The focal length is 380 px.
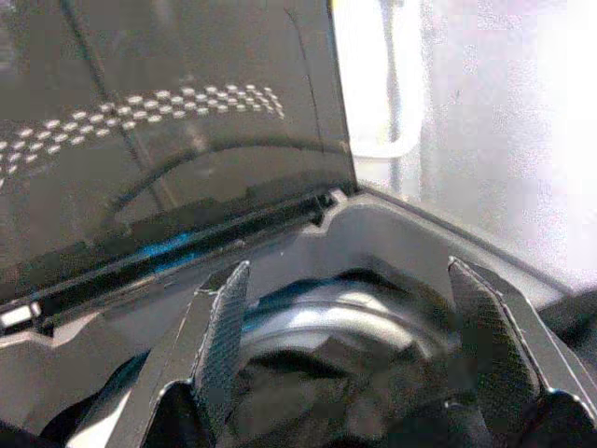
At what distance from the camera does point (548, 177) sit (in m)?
0.592

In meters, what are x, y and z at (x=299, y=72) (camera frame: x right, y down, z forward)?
(0.000, -0.151, 0.381)

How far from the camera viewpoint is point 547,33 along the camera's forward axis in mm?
531

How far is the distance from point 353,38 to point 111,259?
0.495m

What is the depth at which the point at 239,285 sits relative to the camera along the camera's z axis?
10.1 cm

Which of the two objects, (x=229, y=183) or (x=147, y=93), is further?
(x=229, y=183)

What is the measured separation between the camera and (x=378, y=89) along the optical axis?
2.184ft

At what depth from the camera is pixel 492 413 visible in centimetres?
8.4

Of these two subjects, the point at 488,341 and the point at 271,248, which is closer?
the point at 488,341

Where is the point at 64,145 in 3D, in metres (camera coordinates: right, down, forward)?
(-0.187, -0.061, 0.299)

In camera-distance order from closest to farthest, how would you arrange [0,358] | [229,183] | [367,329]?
[0,358], [229,183], [367,329]

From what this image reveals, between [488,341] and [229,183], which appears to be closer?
[488,341]

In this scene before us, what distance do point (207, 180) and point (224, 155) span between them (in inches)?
1.17

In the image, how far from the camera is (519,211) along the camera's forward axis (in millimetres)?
650

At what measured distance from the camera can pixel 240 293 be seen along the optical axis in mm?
102

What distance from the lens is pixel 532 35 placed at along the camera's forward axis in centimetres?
54.7

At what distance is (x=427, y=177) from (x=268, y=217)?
1.648 ft

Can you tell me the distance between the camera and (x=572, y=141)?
21.59 inches

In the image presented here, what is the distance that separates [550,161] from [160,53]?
1.889 ft

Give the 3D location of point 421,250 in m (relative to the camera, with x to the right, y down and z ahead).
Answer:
(0.125, 0.030, 0.389)

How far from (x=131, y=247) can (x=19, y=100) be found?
0.481ft

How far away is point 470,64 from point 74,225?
0.640m

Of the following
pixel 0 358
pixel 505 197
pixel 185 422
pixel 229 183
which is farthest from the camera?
pixel 505 197
